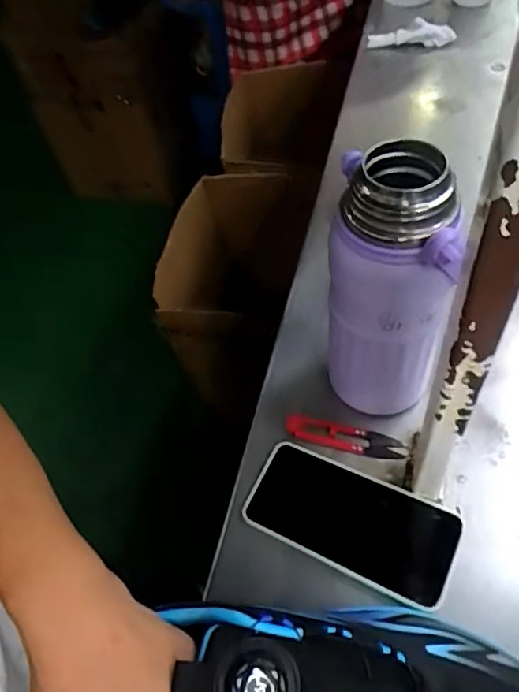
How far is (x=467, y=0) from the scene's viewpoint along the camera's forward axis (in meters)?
0.94

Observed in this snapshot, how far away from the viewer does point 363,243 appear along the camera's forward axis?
1.093ft

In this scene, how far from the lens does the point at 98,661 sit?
0.26 m

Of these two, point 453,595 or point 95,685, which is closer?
point 95,685

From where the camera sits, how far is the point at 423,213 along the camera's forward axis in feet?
1.01

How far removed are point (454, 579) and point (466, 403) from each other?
172 millimetres

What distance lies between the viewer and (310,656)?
11.59 inches

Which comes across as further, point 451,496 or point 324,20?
point 324,20

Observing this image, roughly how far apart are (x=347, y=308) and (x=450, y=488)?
17.5 centimetres

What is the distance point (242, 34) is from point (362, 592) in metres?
1.34

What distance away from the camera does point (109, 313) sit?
1.43 meters

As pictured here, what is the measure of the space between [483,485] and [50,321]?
136.7cm

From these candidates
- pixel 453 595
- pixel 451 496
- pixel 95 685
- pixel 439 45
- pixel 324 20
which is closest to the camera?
pixel 95 685

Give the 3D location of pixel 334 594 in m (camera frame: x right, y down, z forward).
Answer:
(0.057, 0.187, 0.406)

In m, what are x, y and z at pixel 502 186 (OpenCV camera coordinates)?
(0.080, -0.052, 0.177)

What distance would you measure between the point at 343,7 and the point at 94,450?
4.272 ft

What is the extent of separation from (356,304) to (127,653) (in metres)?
0.24

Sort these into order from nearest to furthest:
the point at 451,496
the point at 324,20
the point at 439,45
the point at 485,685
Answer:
the point at 485,685 → the point at 451,496 → the point at 439,45 → the point at 324,20

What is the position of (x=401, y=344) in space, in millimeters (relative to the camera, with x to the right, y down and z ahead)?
(100, -1, 379)

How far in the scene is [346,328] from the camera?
0.40m

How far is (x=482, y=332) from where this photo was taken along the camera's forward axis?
24.1cm

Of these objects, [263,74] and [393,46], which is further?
[263,74]

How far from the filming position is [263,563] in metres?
0.43
